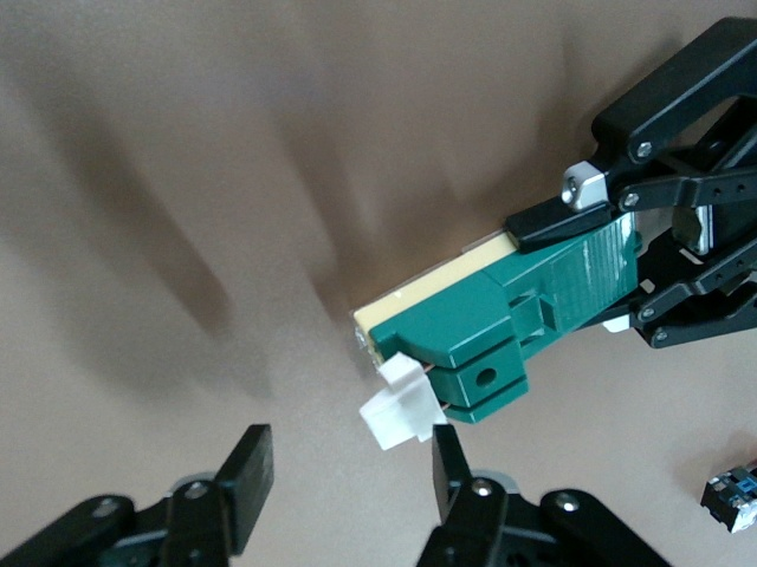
Tell me the sideways distance I'd have to cover to line up with the green block at pixel [477, 330]. Measure in m. Right by 0.044 m.
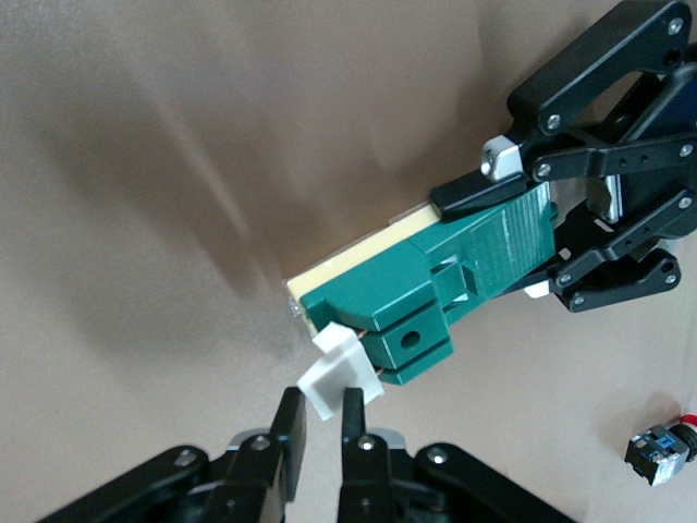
Tell me the sideways distance I'd have to cover to line up with the green block at pixel [405, 294]. Measure in m. Right by 0.031 m.
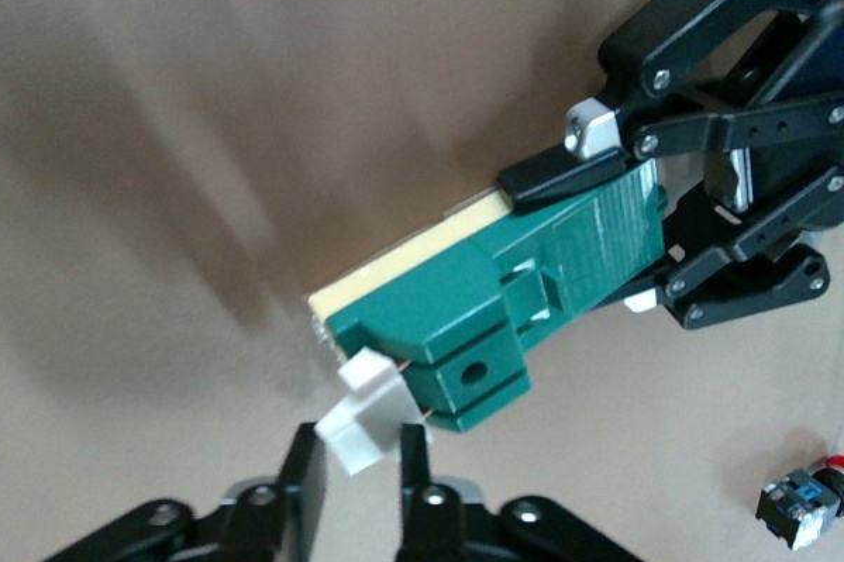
Tell me the sideways distance I'd have to cover to line up with the green block. Measure in m. Right by 0.029 m.
